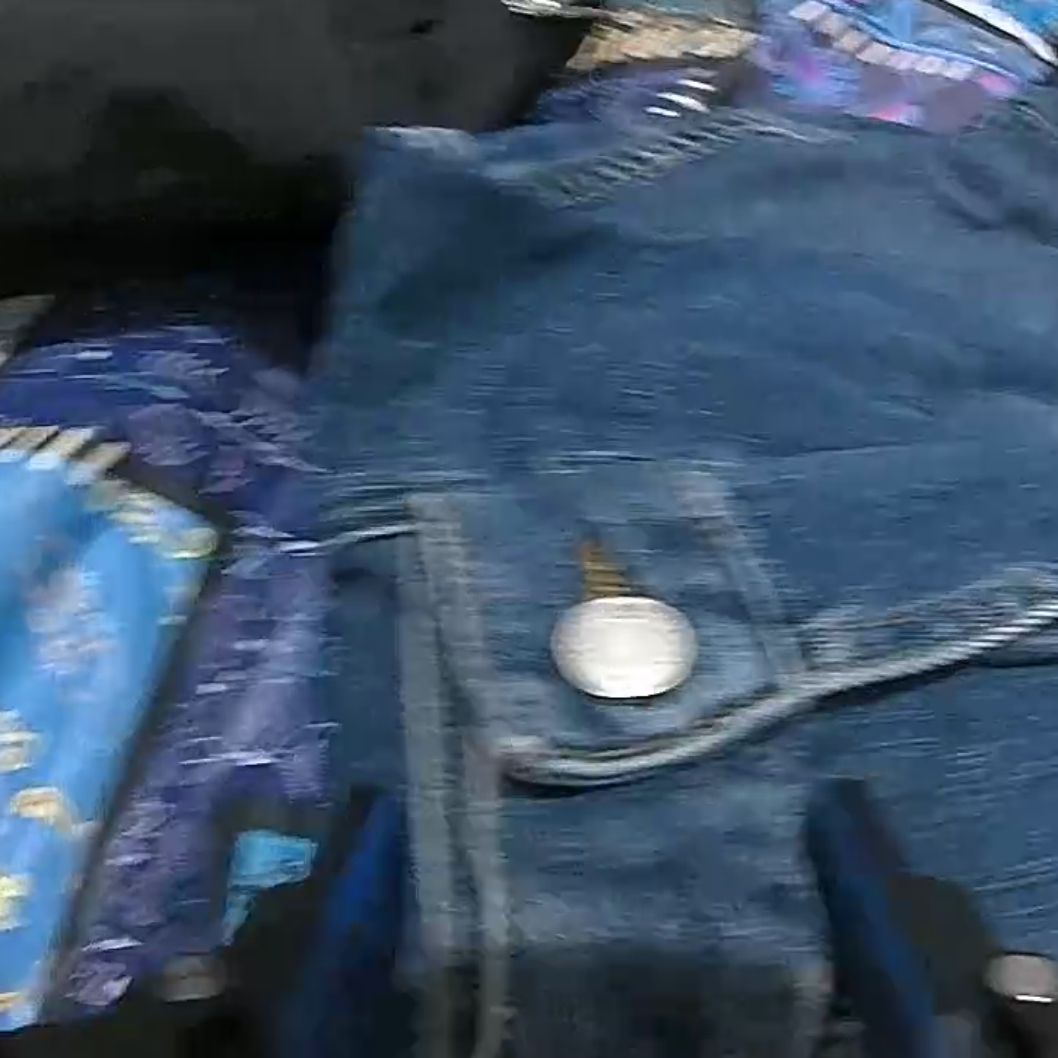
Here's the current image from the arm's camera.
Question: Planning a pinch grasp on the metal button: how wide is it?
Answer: It measures about 0.8 inches.

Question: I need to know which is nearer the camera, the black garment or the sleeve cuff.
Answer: The sleeve cuff is closer.

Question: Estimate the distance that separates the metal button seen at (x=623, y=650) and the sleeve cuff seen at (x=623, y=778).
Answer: About 0.8 inches.

